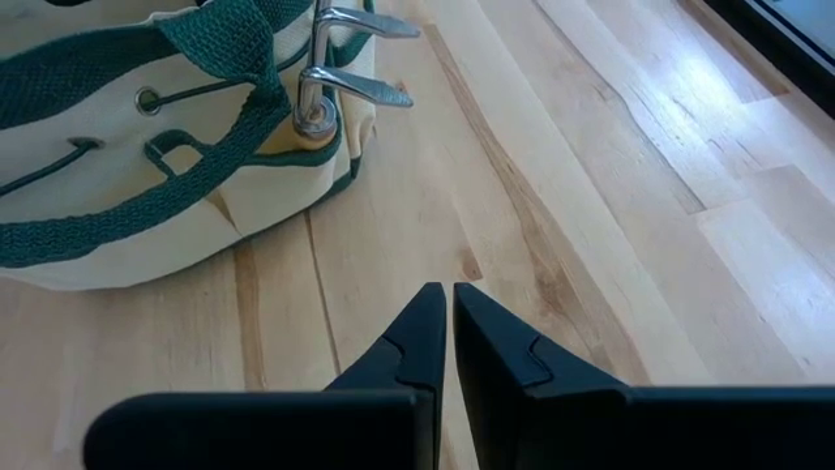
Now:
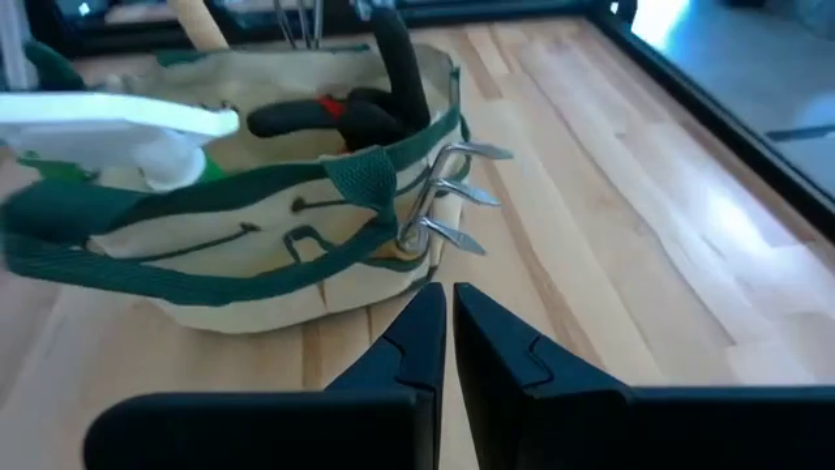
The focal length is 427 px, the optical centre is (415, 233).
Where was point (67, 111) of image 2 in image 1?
out of view
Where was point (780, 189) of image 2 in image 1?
[753, 37]
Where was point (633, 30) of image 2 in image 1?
out of view
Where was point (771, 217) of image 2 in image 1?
[743, 69]
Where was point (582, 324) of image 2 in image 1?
[545, 204]
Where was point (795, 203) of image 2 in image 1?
[767, 51]
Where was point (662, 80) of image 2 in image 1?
out of view
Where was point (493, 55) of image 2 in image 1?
out of view
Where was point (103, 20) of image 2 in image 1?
out of view
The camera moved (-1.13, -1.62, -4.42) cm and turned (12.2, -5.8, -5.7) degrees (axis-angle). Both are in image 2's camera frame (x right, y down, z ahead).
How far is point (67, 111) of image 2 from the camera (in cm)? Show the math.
Same point in image 1: out of view, so can't triangulate
Estimated depth ≈ 15.1 cm
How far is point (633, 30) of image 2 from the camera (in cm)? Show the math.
Same point in image 1: out of view, so can't triangulate
Estimated depth ≈ 55.7 cm
